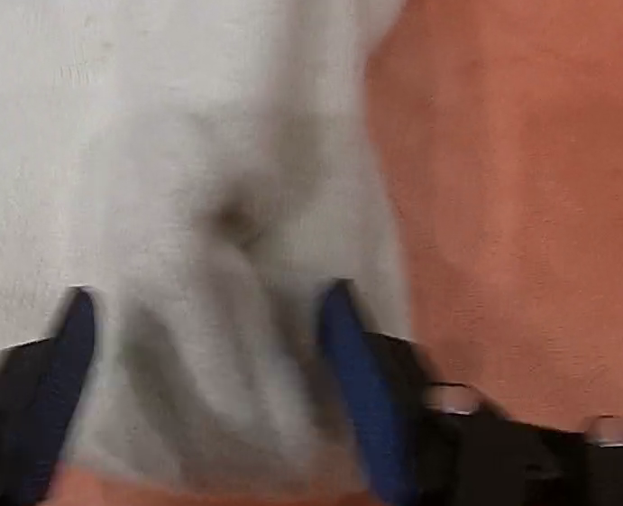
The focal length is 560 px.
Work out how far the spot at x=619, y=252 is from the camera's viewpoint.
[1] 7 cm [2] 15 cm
2
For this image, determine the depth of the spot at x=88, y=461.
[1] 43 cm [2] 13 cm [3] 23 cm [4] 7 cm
2
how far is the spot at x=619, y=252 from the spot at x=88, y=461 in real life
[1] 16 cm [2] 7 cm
1
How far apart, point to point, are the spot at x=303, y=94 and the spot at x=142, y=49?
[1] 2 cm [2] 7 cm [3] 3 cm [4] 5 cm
4
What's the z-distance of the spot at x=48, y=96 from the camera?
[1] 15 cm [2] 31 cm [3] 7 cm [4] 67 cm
1
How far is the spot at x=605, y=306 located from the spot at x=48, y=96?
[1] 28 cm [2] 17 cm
2
